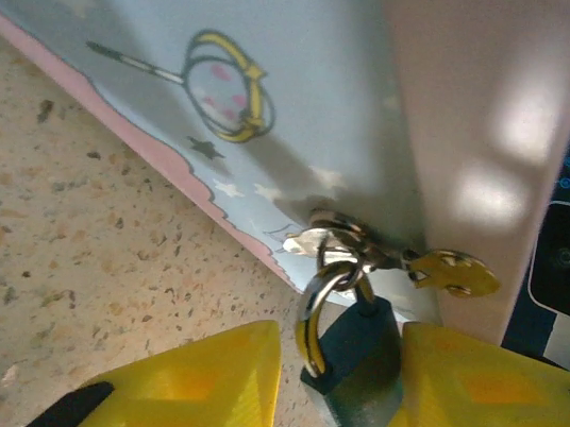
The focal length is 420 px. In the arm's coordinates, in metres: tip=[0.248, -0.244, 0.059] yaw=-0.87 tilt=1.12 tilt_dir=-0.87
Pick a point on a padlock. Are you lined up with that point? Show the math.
Padlock: pixel (362, 362)
Where the gripper would land if lowered straight down: (177, 280)
Offset right in the picture: about -0.007 m, ignoring height (the point only appears right of the landing spot because of the viewpoint)
Offset up in the picture: about 0.004 m
Picture right, in the arm's axes = (cos(yaw), sin(yaw)) = (cos(-0.87), sin(-0.87)) = (0.645, -0.764)
Picture up, in the arm's axes = (-sin(yaw), cos(yaw)) = (0.764, 0.645)
Move = offset right * picture right + offset up * picture up = -0.007 * (0.645, -0.764) + 0.004 * (0.764, 0.645) = (-0.001, 0.008) m
Target = tip + move = (0.248, -0.244) + (-0.001, 0.008) = (0.247, -0.236) m
Distance to move = sqrt((-0.001)^2 + 0.008^2) = 0.008 m
Lined up (within 0.02 m)? 0.008 < 0.02, so yes
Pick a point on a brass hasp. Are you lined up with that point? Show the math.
Brass hasp: pixel (452, 274)
Where the gripper would land if lowered straight down: (177, 280)
Offset right in the picture: about 0.006 m
Offset up in the picture: about 0.022 m
Picture right, in the arm's axes = (cos(yaw), sin(yaw)) = (cos(-0.87), sin(-0.87)) = (0.645, -0.764)
Picture up, in the arm's axes = (-sin(yaw), cos(yaw)) = (0.764, 0.645)
Move = offset right * picture right + offset up * picture up = 0.006 * (0.645, -0.764) + 0.022 * (0.764, 0.645) = (0.021, 0.010) m
Target = tip + move = (0.248, -0.244) + (0.021, 0.010) = (0.269, -0.234) m
Distance to move = sqrt(0.021^2 + 0.010^2) = 0.023 m
Lined up (within 0.02 m)? 0.023 >= 0.02, so no
